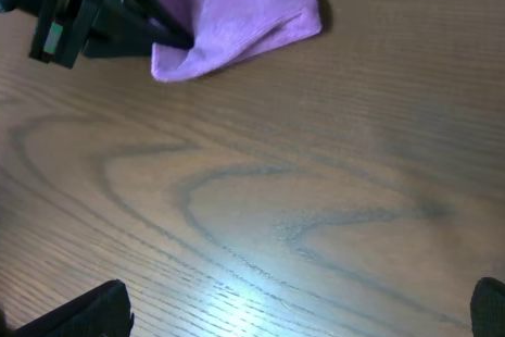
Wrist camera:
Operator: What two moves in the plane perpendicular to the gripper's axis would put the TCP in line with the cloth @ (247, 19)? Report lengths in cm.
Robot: Left by 4.0 cm, up by 6.9 cm
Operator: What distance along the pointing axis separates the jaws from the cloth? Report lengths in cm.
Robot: 23.4 cm
